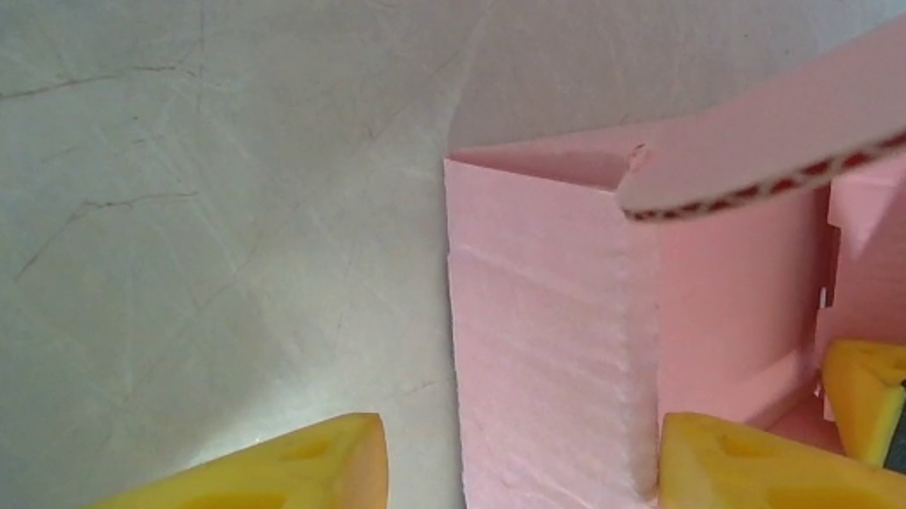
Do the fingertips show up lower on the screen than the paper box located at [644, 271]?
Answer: Yes.
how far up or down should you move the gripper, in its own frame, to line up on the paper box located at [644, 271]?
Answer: In the tool frame, the up-or-down offset from the tool line to the paper box is 1.0 in up.
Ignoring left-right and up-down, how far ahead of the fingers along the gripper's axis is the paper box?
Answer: The forward offset of the paper box from the gripper's fingertips along the gripper's axis is 0.2 in.
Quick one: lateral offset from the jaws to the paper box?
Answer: The side-to-side move that centers the gripper on the paper box is 0.6 in to the right.
